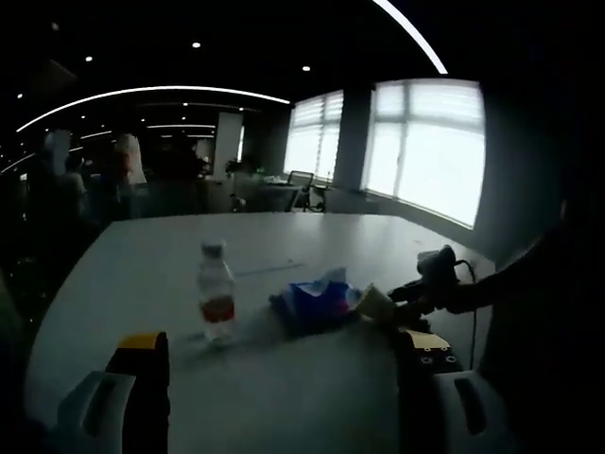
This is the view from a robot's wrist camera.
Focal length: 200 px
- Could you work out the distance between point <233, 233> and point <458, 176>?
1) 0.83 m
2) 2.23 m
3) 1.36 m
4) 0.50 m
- 2
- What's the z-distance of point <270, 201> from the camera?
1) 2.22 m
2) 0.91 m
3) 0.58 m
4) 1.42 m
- 4
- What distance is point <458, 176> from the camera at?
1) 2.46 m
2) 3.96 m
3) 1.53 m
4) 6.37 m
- 3
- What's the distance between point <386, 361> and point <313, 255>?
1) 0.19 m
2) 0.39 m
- 2
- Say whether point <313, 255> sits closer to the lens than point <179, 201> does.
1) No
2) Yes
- 2
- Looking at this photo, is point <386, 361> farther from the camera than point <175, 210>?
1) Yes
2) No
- 2
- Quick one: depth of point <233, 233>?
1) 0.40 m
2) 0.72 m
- 2
